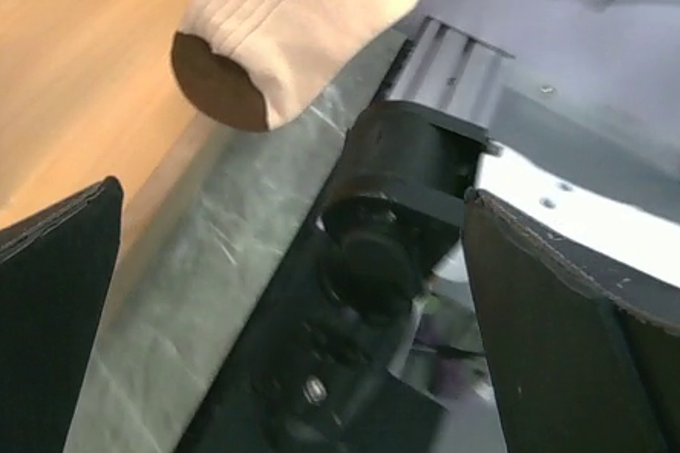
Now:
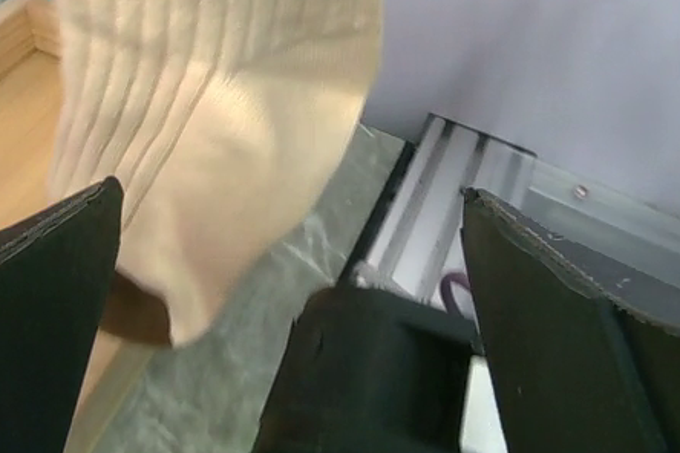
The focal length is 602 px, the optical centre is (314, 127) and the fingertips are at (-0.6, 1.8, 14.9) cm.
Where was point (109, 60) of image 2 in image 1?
out of view
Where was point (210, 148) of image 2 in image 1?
out of view
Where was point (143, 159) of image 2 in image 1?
out of view
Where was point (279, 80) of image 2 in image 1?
out of view
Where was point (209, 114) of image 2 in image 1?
out of view
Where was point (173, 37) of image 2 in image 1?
out of view
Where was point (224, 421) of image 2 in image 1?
[264, 228]
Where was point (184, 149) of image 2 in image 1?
out of view
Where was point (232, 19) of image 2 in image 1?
out of view
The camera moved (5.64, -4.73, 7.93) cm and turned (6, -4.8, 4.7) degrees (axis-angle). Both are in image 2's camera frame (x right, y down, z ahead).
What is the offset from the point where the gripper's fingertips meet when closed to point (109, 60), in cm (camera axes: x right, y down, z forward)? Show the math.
In image 1: out of view, so can't triangulate
Depth by eye: about 13.8 cm
Right of the camera = (x - centre x) * depth / focal length = (109 - 314) * 13.8 / 602 = -4.7 cm
Down from the camera = (y - centre y) * depth / focal length = (60 - 127) * 13.8 / 602 = -1.5 cm
Offset = (right, down, depth) - fingertips = (-4.7, -1.5, 13.8) - (-0.6, 1.8, 14.9) = (-4.1, -3.3, -1.1) cm
If I closed now, would that point be between the fingertips? no
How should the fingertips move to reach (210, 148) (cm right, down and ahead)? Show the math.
In image 1: out of view, so can't triangulate
Depth by eye: about 15.0 cm
Right of the camera = (x - centre x) * depth / focal length = (210 - 314) * 15.0 / 602 = -2.6 cm
Down from the camera = (y - centre y) * depth / focal length = (148 - 127) * 15.0 / 602 = 0.5 cm
Offset = (right, down, depth) - fingertips = (-2.6, 0.5, 15.0) - (-0.6, 1.8, 14.9) = (-2.0, -1.3, 0.1) cm
If I closed now, would that point be between the fingertips? maybe
